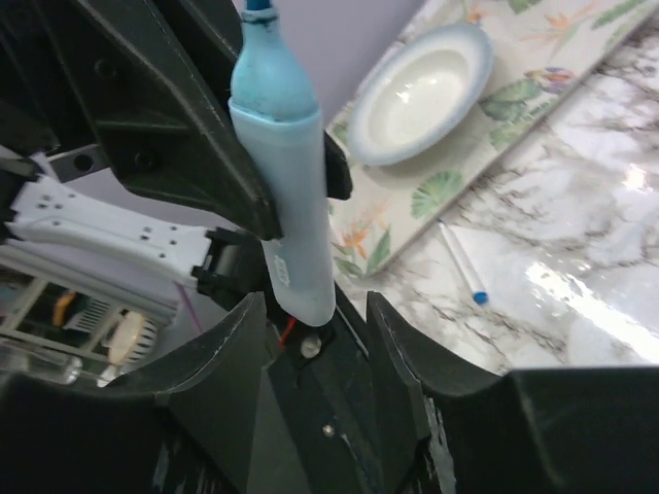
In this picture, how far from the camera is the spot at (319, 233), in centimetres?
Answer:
Estimated at 11.0cm.
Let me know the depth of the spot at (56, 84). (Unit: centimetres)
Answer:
Its depth is about 13.2cm.
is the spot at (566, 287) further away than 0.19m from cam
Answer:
Yes
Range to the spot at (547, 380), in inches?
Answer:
About 1.3in from the camera.
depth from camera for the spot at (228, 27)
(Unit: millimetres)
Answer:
About 110mm.
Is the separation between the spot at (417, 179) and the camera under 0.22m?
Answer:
No
